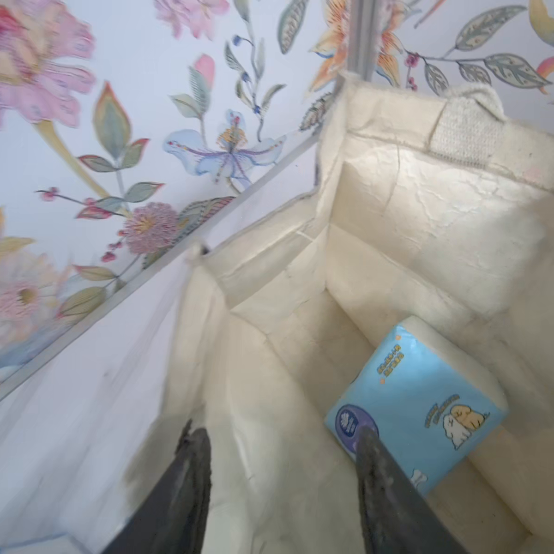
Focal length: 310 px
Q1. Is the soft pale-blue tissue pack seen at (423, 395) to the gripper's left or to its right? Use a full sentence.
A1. To bring the tool in line with the soft pale-blue tissue pack seen at (423, 395), nudge it right.

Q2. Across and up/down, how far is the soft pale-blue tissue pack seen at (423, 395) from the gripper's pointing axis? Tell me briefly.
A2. You'd move 4.6 in to the right and 4.7 in down.

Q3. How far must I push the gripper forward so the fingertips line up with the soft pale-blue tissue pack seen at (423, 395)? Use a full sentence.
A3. Depth-wise, along the approach, the soft pale-blue tissue pack seen at (423, 395) lies in front of the fingers by 5.0 in.

